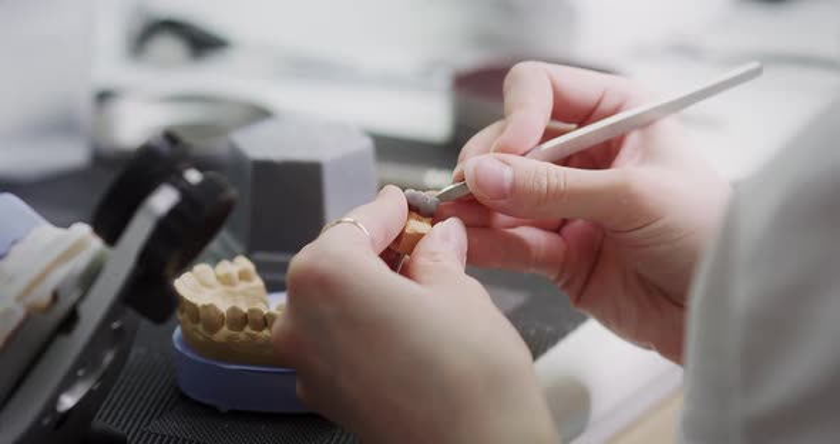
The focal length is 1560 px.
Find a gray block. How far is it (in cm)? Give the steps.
Position in the image: (295, 185)
Opposite edges: (244, 251), (343, 125)
Span in pixels = sqrt((343 - 244)**2 + (251 - 125)**2) = 160 px
Physical span ~ 8.6 cm
Distance from the camera = focal length * physical span / span in pixels = 1560 * 8.6 / 160 = 83.8 cm
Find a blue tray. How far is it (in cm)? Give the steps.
Position in the image: (235, 383)
Opposite edges: (175, 366), (309, 410)
Span in pixels = sqrt((309 - 175)**2 + (410 - 366)**2) = 141 px
Physical span ~ 6.5 cm
Distance from the camera = focal length * physical span / span in pixels = 1560 * 6.5 / 141 = 71.9 cm
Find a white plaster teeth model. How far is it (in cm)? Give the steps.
Position in the image: (227, 313)
Opposite edges: (194, 266), (265, 365)
Span in pixels = sqrt((265 - 194)**2 + (365 - 266)**2) = 122 px
Physical span ~ 5.6 cm
Distance from the camera = focal length * physical span / span in pixels = 1560 * 5.6 / 122 = 71.6 cm
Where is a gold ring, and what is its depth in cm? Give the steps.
Position in the image: (346, 221)
Opposite edges: (325, 225), (366, 228)
Span in pixels = sqrt((366 - 325)**2 + (228 - 225)**2) = 41 px
Physical span ~ 1.7 cm
Distance from the camera = focal length * physical span / span in pixels = 1560 * 1.7 / 41 = 64.7 cm
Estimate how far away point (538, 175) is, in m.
0.715
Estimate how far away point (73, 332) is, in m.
0.617
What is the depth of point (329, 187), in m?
0.824
